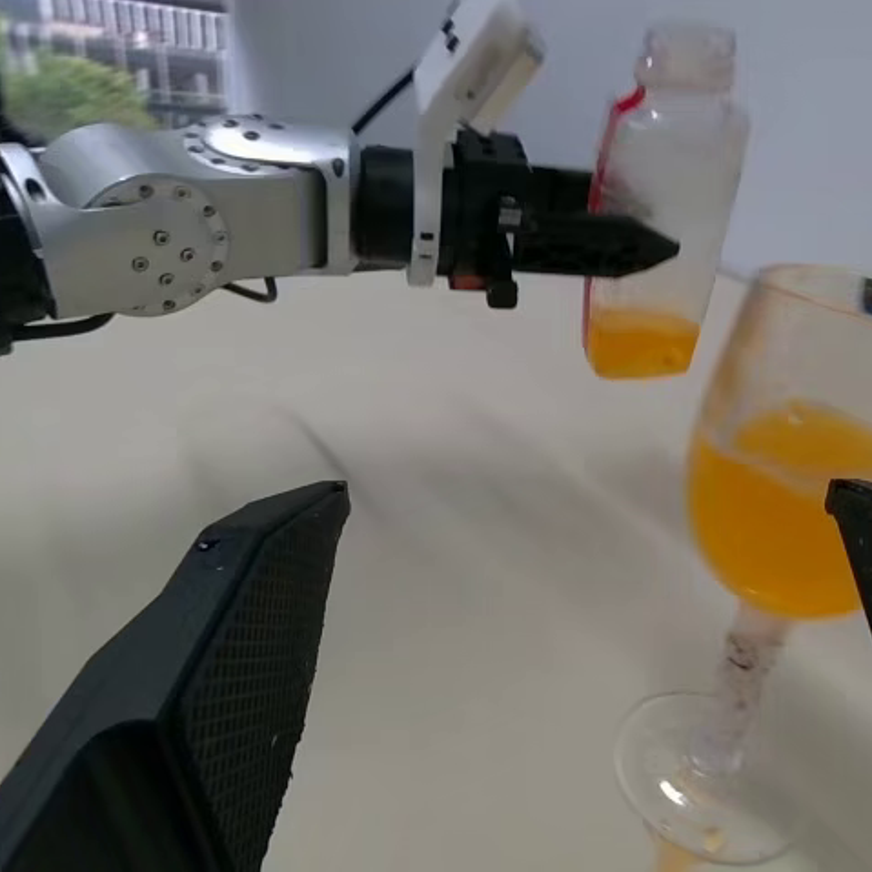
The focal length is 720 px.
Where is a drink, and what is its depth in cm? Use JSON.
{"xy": [763, 485], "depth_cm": 18.0}
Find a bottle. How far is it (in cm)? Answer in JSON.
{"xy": [678, 133], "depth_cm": 27.2}
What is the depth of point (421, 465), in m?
0.398
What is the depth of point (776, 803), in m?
0.234
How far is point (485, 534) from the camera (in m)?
0.348
